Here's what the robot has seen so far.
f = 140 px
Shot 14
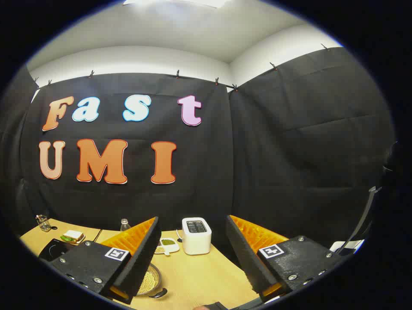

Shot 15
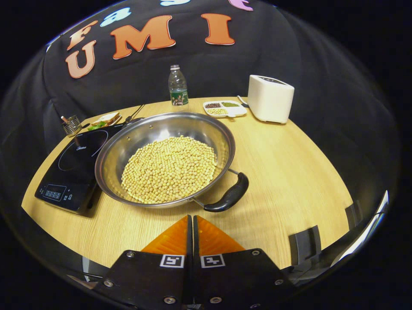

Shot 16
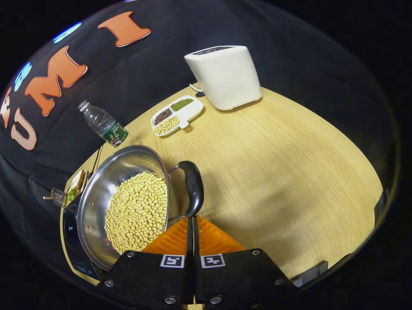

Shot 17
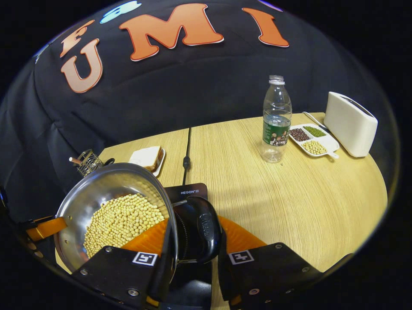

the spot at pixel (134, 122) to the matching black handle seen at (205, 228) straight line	61.9 centimeters
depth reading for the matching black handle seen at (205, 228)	9.9 centimeters
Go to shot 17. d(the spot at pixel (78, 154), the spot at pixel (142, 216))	67.1 centimeters
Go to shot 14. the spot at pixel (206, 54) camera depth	228.2 centimeters
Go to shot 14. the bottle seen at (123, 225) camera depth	43.6 centimeters
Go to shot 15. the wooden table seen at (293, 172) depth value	25.1 centimeters
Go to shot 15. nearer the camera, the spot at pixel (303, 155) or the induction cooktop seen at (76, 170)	The induction cooktop seen at (76, 170)
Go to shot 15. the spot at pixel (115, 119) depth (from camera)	50.3 centimeters
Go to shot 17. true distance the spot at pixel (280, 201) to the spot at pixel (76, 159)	56.4 centimeters
